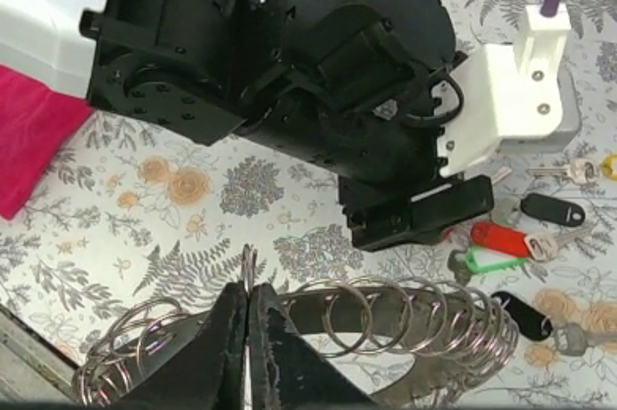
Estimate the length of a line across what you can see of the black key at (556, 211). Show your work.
Actual span ≈ 5.0 cm
Endpoints: (521, 201), (584, 219)
Apparent span = √((584 - 521)² + (219 - 201)²) = 66 px
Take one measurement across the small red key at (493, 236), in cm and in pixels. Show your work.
Actual span ≈ 4.3 cm
Endpoints: (471, 229), (527, 247)
Apparent span = √((527 - 471)² + (247 - 229)²) = 59 px
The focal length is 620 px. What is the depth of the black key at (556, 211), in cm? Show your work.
Distance from the camera = focal length · actual span / apparent span = 620 · 5.0 / 66 = 47.0 cm
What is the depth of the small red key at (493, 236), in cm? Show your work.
Distance from the camera = focal length · actual span / apparent span = 620 · 4.3 / 59 = 45.2 cm
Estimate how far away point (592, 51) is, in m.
0.557
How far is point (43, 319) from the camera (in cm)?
53.3
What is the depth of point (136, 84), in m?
0.282
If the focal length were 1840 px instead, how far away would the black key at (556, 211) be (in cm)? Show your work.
Distance from the camera = focal length · actual span / apparent span = 1840 · 5.0 / 66 = 139.4 cm
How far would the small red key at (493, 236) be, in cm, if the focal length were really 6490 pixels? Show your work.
Distance from the camera = focal length · actual span / apparent span = 6490 · 4.3 / 59 = 473.0 cm
